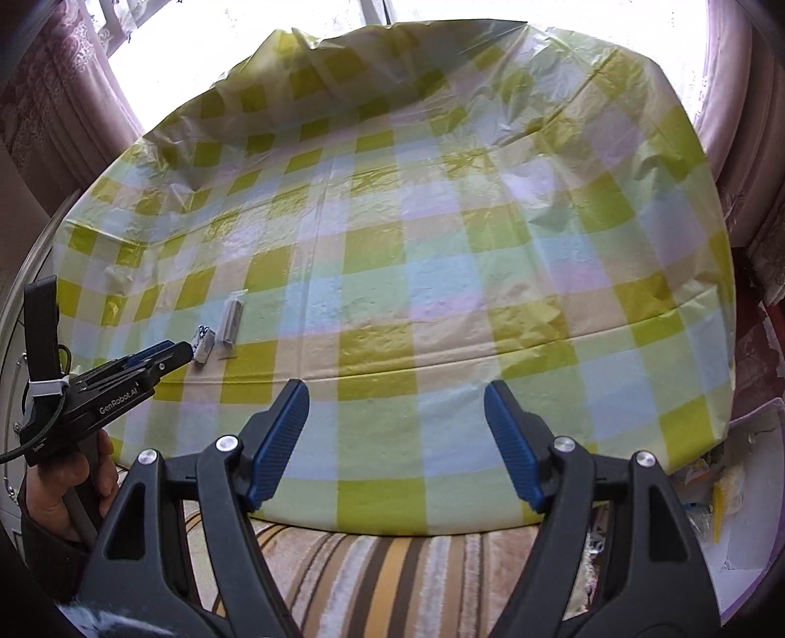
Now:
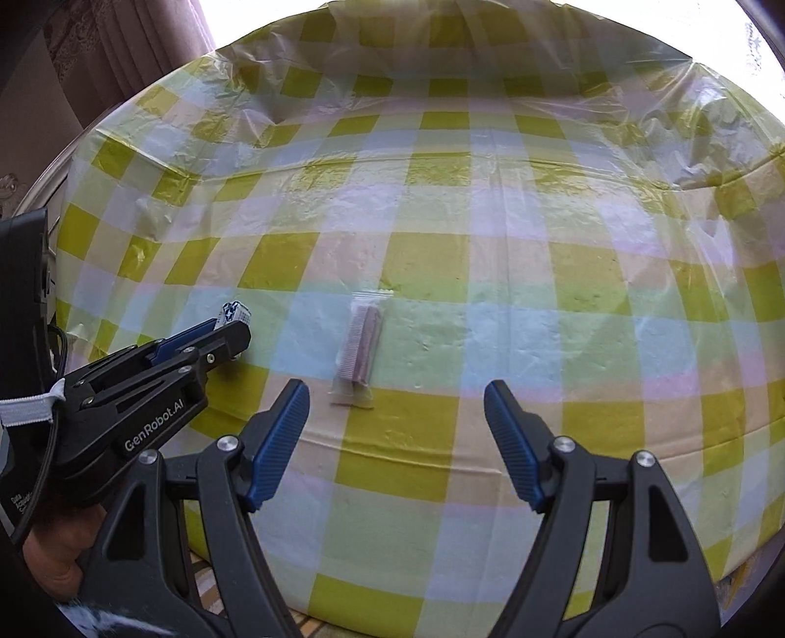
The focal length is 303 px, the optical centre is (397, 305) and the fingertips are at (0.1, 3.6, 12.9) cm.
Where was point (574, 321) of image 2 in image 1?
[353, 279]
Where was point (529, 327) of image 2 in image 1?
[321, 289]
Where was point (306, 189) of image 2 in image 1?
[211, 239]
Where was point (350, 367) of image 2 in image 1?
[222, 335]
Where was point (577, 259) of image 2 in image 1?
[364, 237]
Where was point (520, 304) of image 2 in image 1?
[317, 277]
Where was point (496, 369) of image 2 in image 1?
[298, 319]
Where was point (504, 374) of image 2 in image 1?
[302, 321]
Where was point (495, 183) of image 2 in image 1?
[320, 202]
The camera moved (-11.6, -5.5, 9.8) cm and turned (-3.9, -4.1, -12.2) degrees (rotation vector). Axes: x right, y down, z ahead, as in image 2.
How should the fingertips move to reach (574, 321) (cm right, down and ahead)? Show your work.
In image 1: (353, 279)
Lens distortion: too large to triangulate
Depth by eye ≈ 15.7 cm
Right of the camera ≈ 10.5 cm
Down from the camera ≈ 0.9 cm
From the fingertips = (right, down, depth) - fingertips = (10.5, 0.9, 15.7) - (0.1, 3.6, 12.9) = (10.4, -2.7, 2.8) cm
Would closing now pinch that exact spot? no
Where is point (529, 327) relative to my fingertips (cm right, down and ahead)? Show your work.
In image 1: (321, 289)
Lens distortion: small
Without the rotation = (321, 289) rotated by (3.9, 4.1, 12.2) degrees = (350, 255)
Shift in x = 350 - 529 = -179 px
Pixels from centre = 350 - 397 = -47 px
Depth = (focal length · move right - pixels from centre · move ahead) / shift = (303 · (-11.6) - (-47) · 9.8) / (-179) = (-3514.8 - (-460.6)) / (-179) = -3054.2 / (-179) = 17.1 cm
Right of the camera ≈ 8.0 cm
Down from the camera ≈ 1.3 cm
From the fingertips = (right, down, depth) - fingertips = (8.0, 1.3, 17.1) - (0.1, 3.6, 12.9) = (7.9, -2.3, 4.2) cm
Would closing now pinch that exact spot? no
